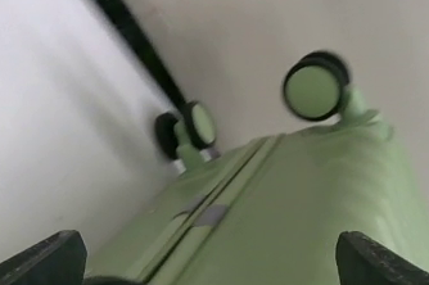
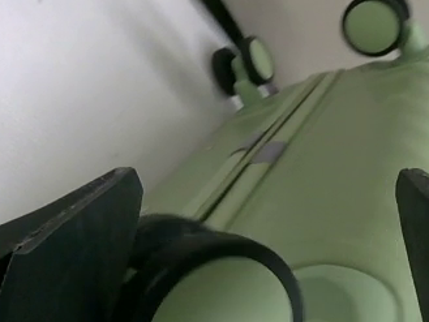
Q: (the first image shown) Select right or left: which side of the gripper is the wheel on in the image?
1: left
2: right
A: 2
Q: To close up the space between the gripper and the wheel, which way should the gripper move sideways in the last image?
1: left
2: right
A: 2
